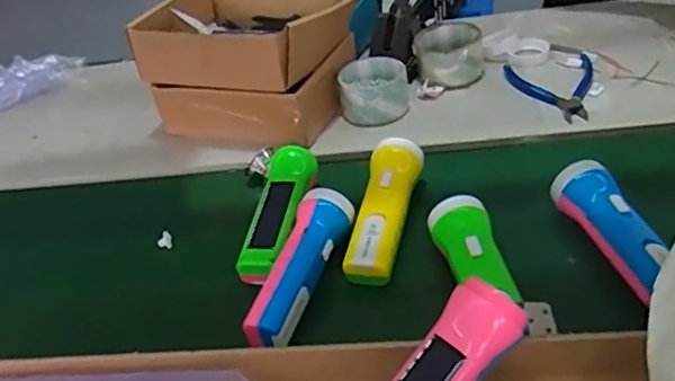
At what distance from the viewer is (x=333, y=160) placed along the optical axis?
2.441 feet

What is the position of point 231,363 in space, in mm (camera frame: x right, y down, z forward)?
(-78, 127, 483)

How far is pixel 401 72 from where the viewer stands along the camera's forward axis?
783 millimetres

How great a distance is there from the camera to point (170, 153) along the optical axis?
0.829 meters

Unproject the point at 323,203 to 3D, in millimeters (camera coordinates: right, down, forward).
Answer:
(-13, 12, 617)

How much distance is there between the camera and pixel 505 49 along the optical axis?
87.7 centimetres

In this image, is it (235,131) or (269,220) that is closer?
(269,220)

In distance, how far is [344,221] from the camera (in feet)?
2.041

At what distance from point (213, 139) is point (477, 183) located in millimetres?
346

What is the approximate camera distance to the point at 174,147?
0.838m

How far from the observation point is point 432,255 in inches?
24.28

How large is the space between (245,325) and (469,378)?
19.0cm

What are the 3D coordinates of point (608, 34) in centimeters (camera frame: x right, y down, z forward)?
(36.5, -21.0, 88.6)

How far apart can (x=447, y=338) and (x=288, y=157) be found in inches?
12.92

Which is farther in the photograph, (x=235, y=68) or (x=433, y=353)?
(x=235, y=68)

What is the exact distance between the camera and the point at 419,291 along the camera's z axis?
0.602 m

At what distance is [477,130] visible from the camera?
75.3 cm

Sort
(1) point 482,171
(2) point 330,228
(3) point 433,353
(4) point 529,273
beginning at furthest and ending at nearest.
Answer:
(1) point 482,171 > (2) point 330,228 > (4) point 529,273 > (3) point 433,353

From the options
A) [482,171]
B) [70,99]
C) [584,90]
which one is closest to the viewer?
[482,171]

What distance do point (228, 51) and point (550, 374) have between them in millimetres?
473

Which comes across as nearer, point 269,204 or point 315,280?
point 315,280

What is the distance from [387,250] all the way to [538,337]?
16.4 cm

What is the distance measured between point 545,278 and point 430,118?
295 mm
